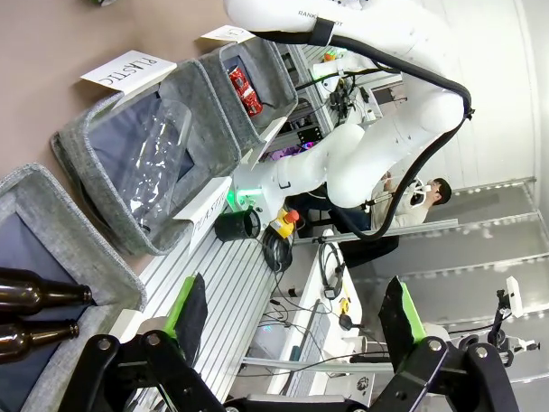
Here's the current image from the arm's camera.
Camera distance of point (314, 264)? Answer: 1.173 metres
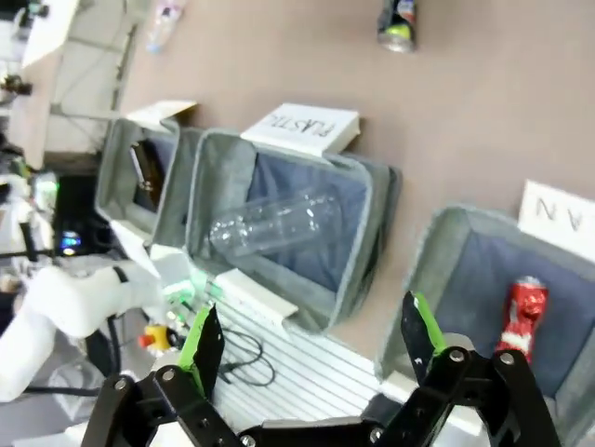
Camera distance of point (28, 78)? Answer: 1.479 metres
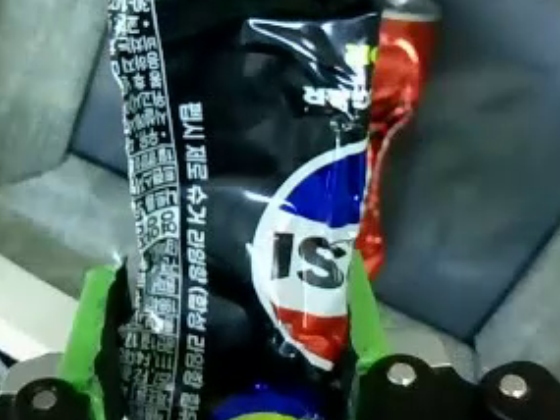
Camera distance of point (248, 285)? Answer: 0.127 metres
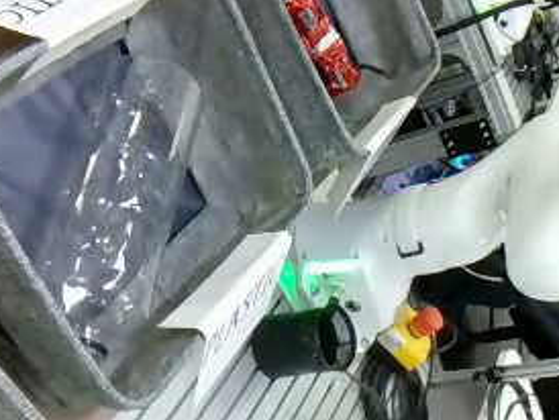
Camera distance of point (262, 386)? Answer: 0.886 metres
